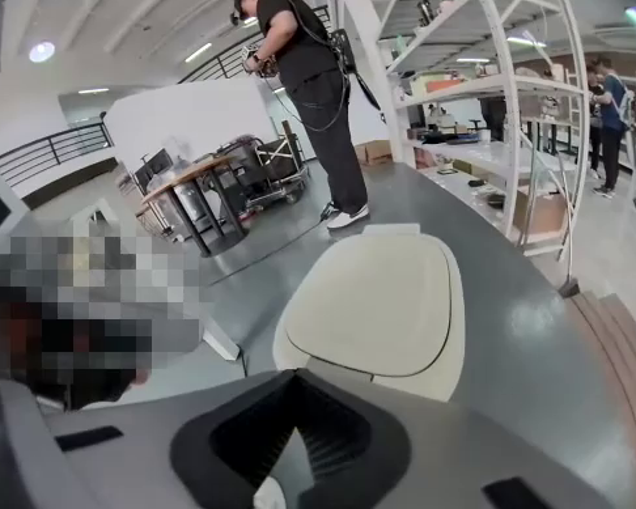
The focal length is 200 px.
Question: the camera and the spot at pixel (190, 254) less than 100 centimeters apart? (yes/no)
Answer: no

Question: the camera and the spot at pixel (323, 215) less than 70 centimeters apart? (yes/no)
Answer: no

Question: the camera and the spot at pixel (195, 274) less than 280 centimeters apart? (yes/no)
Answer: yes

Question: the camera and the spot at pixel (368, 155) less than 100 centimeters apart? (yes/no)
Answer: no

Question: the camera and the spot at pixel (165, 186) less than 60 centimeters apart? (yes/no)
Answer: no

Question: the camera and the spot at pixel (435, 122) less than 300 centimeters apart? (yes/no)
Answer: yes

